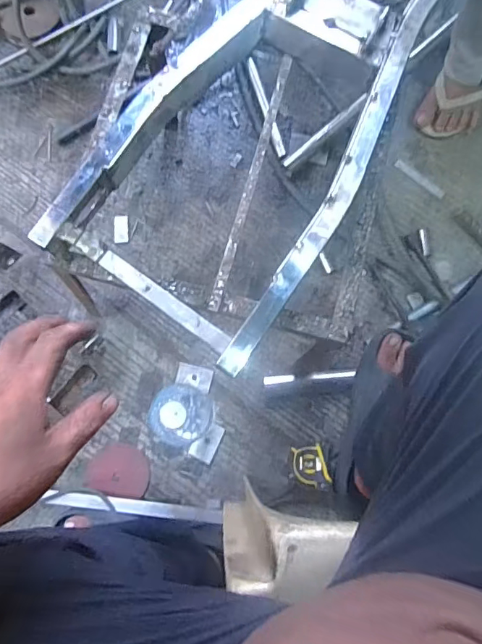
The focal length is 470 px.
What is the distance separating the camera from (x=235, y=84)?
0.903 meters

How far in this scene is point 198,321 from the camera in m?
0.538

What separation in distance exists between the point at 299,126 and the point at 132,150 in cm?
47.8

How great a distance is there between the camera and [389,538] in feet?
1.403

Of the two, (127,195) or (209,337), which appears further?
(127,195)

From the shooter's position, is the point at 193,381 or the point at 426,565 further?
the point at 193,381

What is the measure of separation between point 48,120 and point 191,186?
311 millimetres

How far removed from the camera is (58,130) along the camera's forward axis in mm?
881

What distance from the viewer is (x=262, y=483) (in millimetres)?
799

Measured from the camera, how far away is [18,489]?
0.912ft

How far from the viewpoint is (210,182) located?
88.0 centimetres

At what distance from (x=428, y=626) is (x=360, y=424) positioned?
40.7 cm

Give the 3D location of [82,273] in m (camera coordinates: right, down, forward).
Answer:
(-0.188, -0.058, 0.551)

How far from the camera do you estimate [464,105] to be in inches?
34.16

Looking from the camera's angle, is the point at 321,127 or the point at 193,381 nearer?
the point at 193,381

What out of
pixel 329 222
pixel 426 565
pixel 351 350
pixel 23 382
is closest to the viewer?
pixel 23 382

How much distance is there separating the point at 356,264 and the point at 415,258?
342 mm

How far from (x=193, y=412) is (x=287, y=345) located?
7.88 inches

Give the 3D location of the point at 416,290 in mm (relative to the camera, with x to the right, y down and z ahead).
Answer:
(312, -58, 854)

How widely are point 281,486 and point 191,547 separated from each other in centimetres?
17.3

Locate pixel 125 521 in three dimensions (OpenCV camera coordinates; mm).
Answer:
(-155, 264, 654)

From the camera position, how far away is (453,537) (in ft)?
1.293

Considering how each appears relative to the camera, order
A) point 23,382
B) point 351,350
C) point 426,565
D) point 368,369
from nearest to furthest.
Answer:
point 23,382, point 426,565, point 368,369, point 351,350
